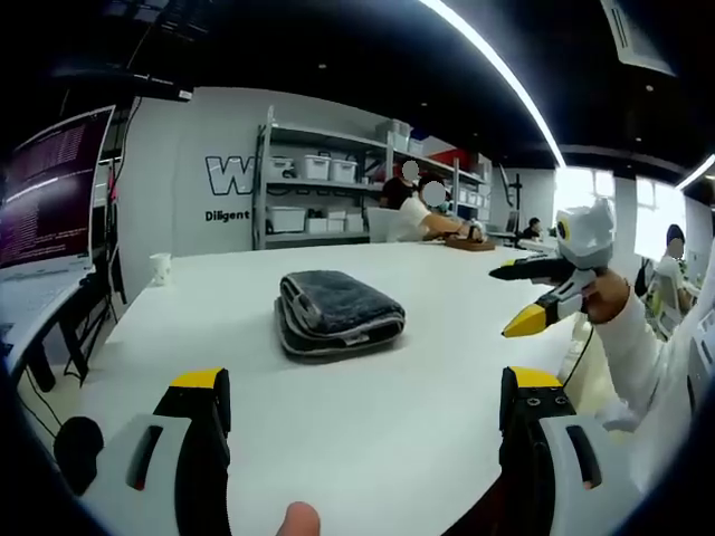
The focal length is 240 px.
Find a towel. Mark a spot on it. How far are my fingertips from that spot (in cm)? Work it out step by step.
Where the fingertips would meet: pixel (357, 358), depth ≈ 12.4 cm
Towel: pixel (339, 312), depth ≈ 32.6 cm
Forward = object depth - fingertip depth = 32.6 - 12.4 = 20.2 cm
Right of the fingertips ≈ -3.0 cm
Down from the fingertips ≈ 1.2 cm
Total distance = √(forward² + right² + down²) = √(20.2² + (-3.0)² + 1.2²) = 20.5 cm
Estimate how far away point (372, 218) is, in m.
2.10
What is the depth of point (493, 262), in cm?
105.6
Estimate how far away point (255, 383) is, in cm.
22.9
